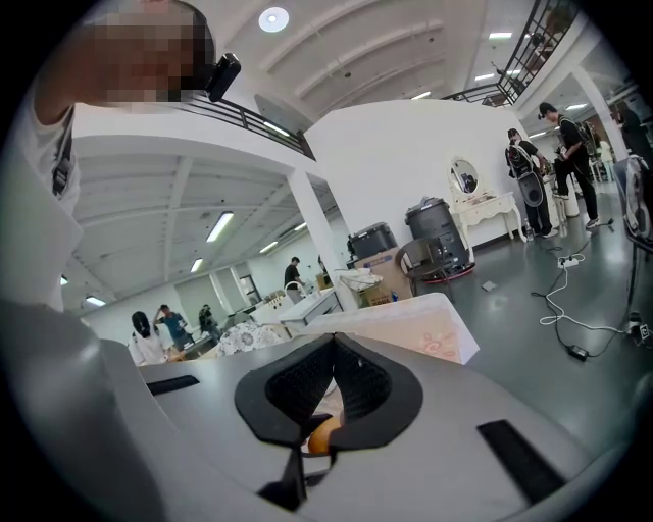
Checking: how far is the spot at pixel (450,228) from my camera right now?
(a) 370 cm (b) 235 cm (c) 149 cm (d) 95 cm
Answer: c
distance from camera to the spot at pixel (351,175)?
(a) 143 cm (b) 246 cm
Answer: b
The spot at pixel (410,189) closer than the spot at pixel (405,269)?
(a) Yes (b) No
Answer: b
Guess how far the spot at pixel (442,187) is from the lens.
(a) 128 cm (b) 191 cm
Answer: b
Of the spot at pixel (347,172) and the spot at pixel (218,201), which is a longer way from the camera?
(a) the spot at pixel (218,201) (b) the spot at pixel (347,172)
Answer: b
